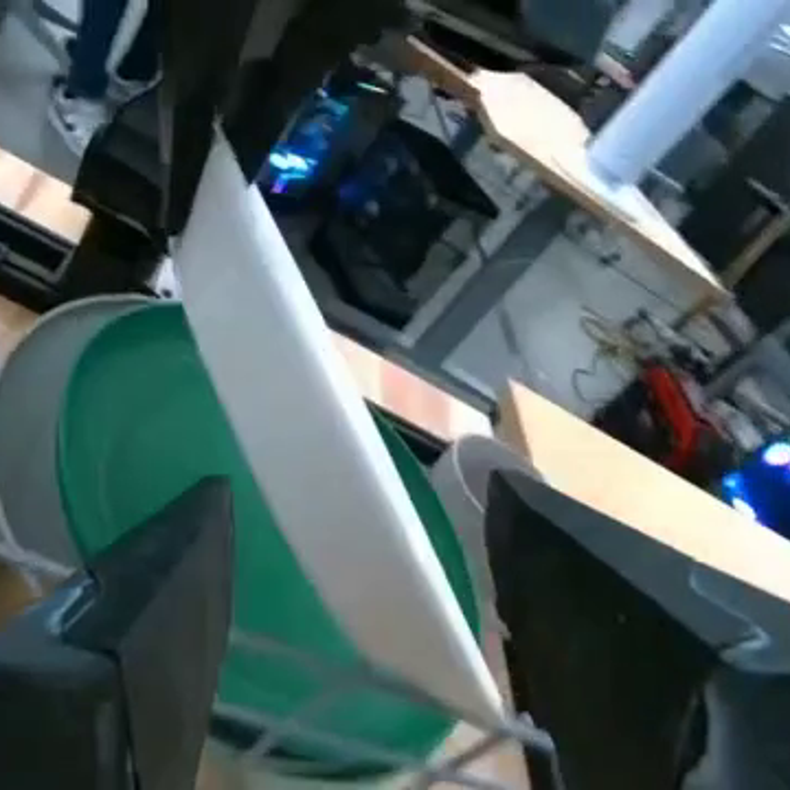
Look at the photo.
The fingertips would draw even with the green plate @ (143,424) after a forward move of 243mm.
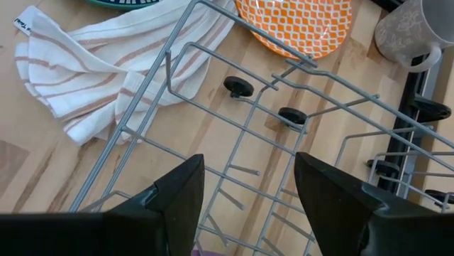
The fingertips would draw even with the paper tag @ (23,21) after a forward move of 230mm.
